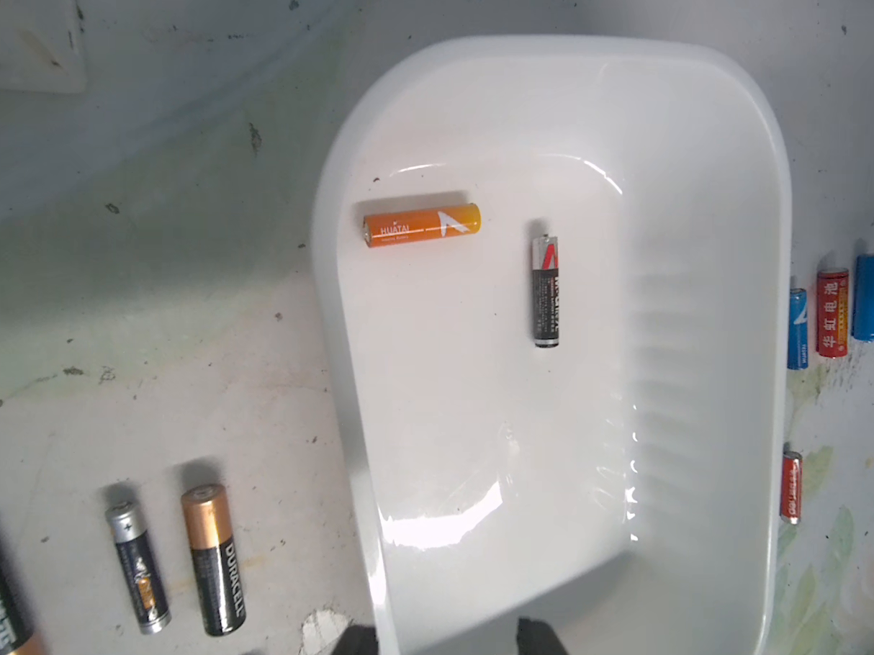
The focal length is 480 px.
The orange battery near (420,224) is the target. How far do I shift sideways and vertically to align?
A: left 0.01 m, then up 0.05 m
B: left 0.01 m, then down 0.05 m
A
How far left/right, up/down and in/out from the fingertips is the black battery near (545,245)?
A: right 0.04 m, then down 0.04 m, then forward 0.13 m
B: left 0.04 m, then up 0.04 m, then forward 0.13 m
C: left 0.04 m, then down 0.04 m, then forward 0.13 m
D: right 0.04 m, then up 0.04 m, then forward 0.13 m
D
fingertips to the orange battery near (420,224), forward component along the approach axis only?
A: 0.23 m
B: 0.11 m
B
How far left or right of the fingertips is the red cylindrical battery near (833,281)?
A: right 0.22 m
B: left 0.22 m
A
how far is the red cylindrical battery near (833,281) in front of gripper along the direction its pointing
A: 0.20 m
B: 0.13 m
A
